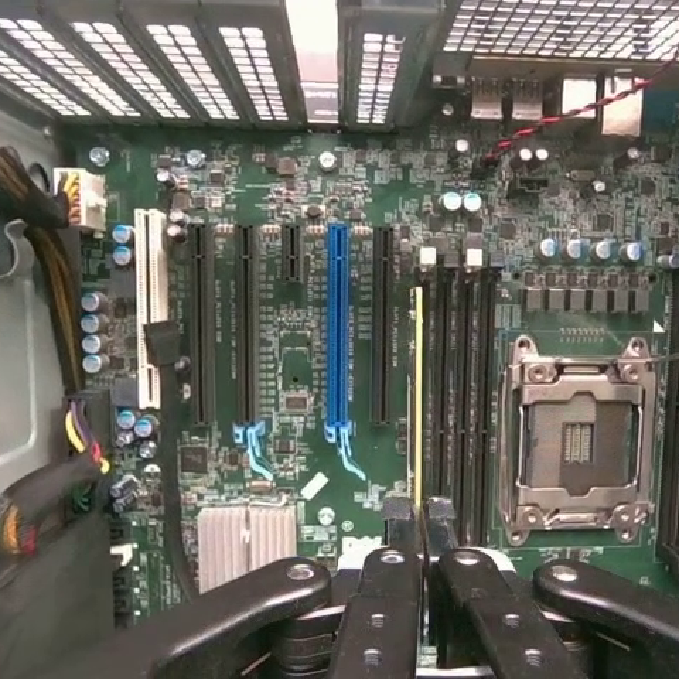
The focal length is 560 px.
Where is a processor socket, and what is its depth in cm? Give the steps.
Pixel: (573, 437)
Endpoints: (576, 527), (578, 357)
Apparent size = sqrt((578 - 576)**2 + (527 - 357)**2) = 170 px
Physical size ~ 8.3 cm
Distance from the camera = focal length * physical size / apparent size = 560 * 8.3 / 170 = 27.3 cm
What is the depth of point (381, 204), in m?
0.254
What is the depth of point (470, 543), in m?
0.266
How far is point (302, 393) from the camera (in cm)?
25.9
